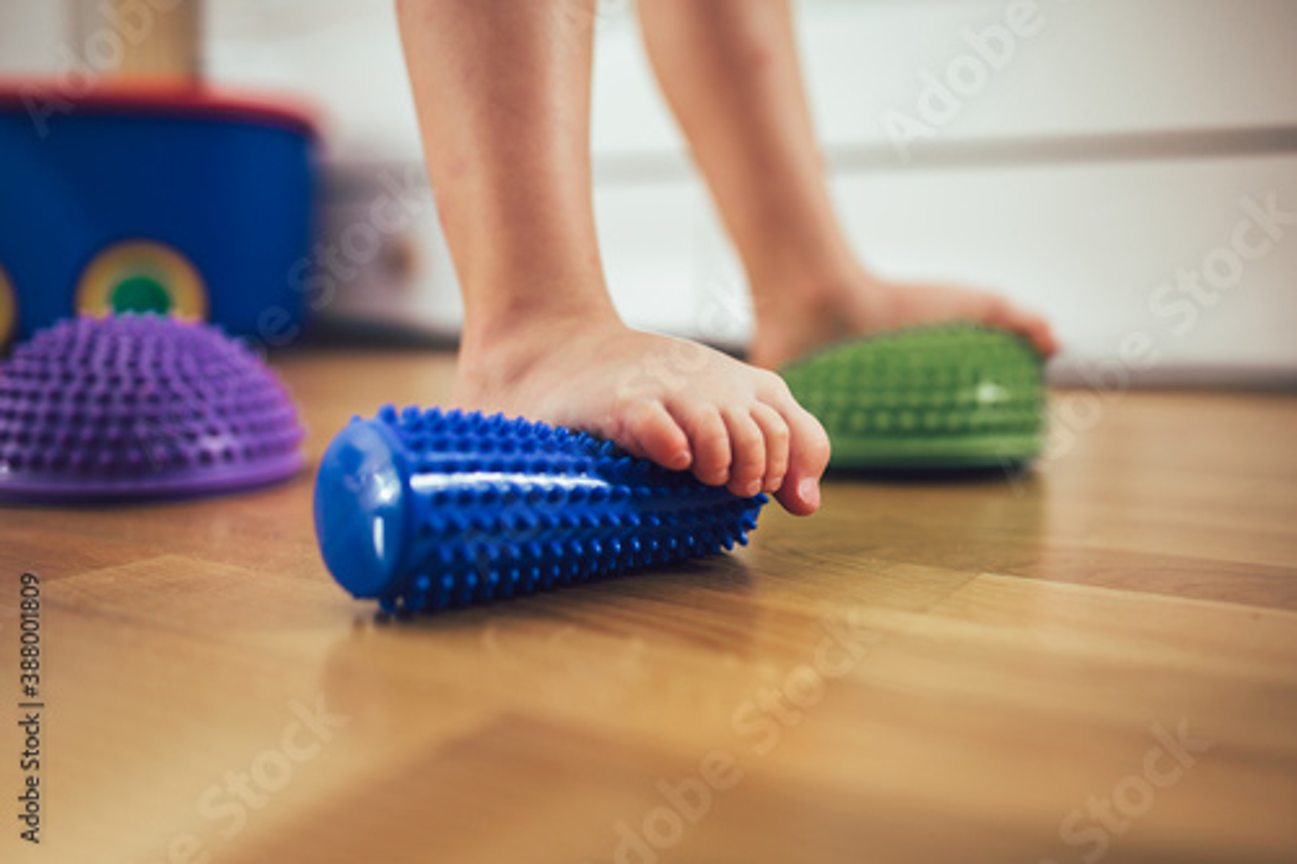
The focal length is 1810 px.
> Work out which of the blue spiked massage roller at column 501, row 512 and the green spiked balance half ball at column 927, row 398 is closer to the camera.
blue spiked massage roller
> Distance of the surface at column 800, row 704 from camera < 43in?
Yes.
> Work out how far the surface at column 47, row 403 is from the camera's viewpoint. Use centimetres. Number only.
84
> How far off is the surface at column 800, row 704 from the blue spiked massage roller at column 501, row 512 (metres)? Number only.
0.13
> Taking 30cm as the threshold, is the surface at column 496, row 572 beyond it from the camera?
Yes.
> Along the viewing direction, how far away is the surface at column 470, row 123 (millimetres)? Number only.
773
